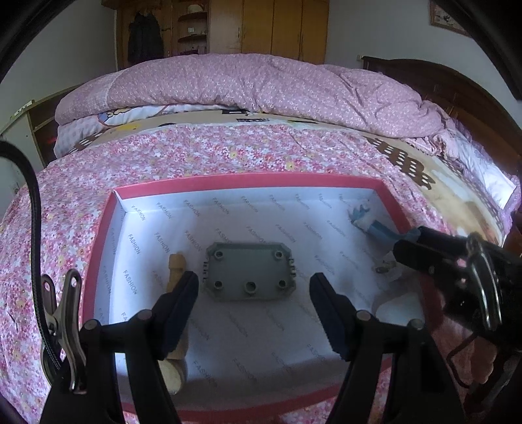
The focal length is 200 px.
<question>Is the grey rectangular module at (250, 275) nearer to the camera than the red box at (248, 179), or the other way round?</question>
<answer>the grey rectangular module</answer>
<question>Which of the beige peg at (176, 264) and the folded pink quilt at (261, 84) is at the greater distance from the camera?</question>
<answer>the folded pink quilt</answer>
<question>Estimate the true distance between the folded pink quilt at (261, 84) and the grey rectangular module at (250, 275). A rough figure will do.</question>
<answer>0.58 meters</answer>
